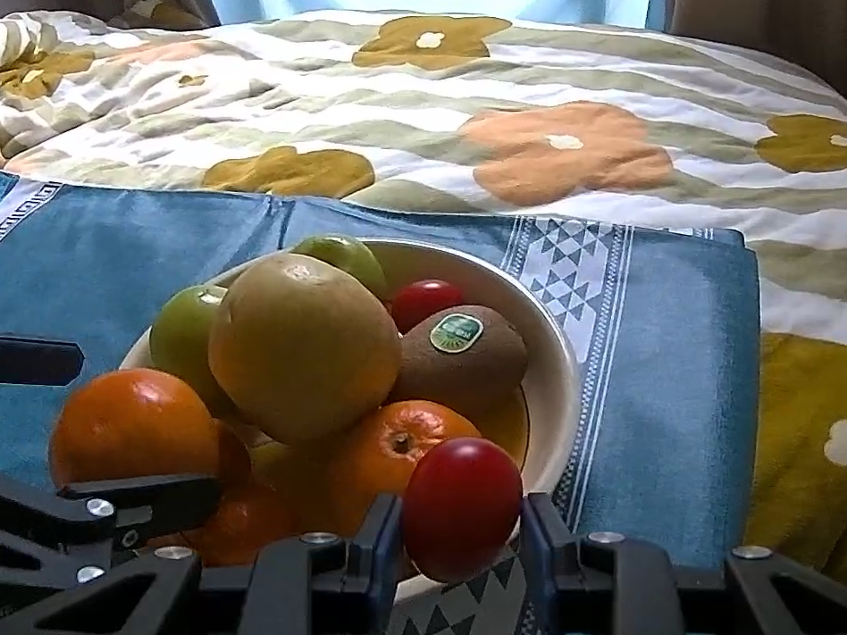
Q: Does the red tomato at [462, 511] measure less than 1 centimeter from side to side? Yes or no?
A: no
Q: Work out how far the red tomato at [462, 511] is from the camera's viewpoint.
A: 13.5 centimeters
